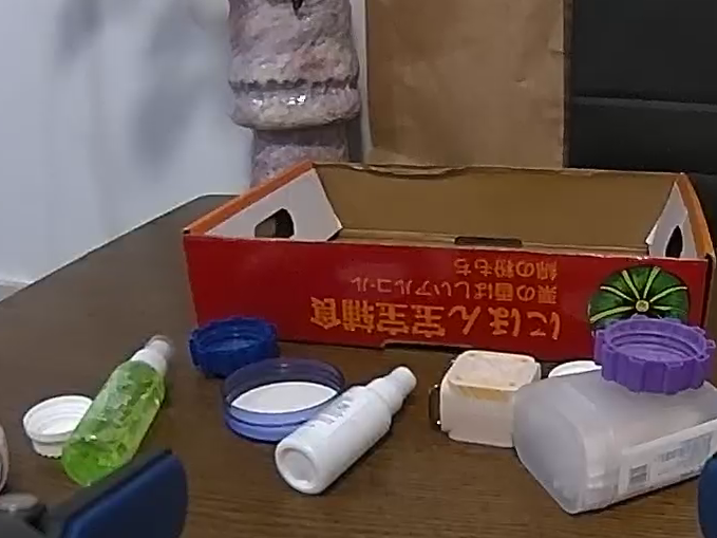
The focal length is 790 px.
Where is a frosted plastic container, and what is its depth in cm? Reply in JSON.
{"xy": [598, 444], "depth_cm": 31.5}
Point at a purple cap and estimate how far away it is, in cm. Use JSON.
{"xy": [644, 354], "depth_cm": 33.2}
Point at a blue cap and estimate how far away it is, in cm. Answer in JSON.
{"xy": [222, 345], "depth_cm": 47.5}
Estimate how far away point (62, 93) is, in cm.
94.1
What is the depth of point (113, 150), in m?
0.95
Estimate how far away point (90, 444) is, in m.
0.33
